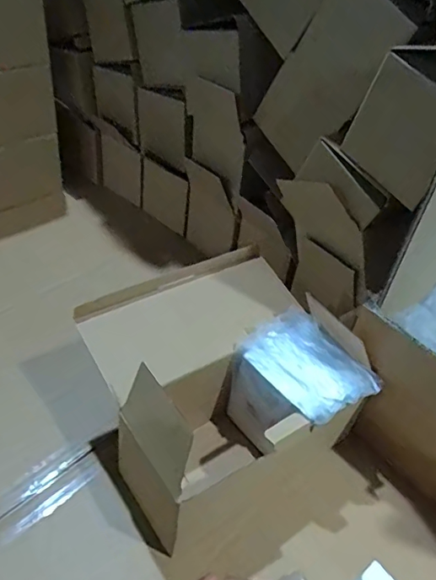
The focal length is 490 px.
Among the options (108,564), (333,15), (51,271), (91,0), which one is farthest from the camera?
(51,271)

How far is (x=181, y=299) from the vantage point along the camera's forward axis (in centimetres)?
47.9

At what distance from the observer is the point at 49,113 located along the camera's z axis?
2.639ft

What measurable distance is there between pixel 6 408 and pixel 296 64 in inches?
25.14

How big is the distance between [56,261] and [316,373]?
456 millimetres

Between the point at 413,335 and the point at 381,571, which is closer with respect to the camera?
the point at 381,571

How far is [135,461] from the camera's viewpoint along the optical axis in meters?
0.403

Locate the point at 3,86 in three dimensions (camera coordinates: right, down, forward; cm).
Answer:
(-26.6, -25.3, 59.7)

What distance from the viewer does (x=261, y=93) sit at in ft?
1.724

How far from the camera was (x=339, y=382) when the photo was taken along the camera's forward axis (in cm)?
43.3

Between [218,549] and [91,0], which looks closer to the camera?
[218,549]

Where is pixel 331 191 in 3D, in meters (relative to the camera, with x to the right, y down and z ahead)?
(0.109, -0.095, 0.467)

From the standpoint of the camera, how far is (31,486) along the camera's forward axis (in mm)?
426

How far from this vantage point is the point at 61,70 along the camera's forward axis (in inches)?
25.65

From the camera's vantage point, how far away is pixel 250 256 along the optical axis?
51.2cm

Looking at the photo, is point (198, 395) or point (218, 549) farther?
point (198, 395)

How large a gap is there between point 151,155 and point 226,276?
0.262 meters

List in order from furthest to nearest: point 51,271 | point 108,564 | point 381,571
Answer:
point 51,271
point 108,564
point 381,571

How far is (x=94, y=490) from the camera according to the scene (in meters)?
0.423

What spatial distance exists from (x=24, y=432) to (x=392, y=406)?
59.5 centimetres

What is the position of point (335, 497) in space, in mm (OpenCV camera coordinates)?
(107, 189, 449)

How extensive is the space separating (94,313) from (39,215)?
407mm

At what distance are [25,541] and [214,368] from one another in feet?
0.675
